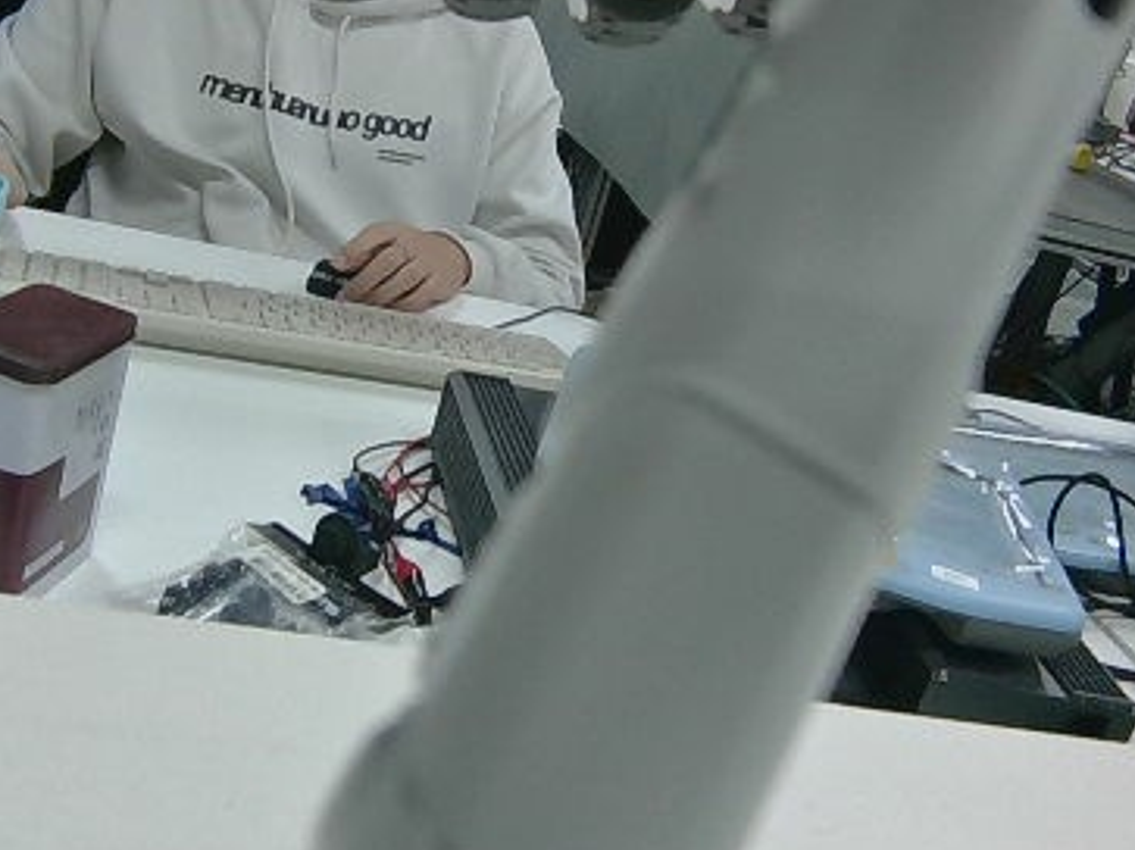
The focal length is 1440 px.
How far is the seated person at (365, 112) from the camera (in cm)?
142.0
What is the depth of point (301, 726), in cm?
52.0
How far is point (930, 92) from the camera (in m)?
0.080
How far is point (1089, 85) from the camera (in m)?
0.082
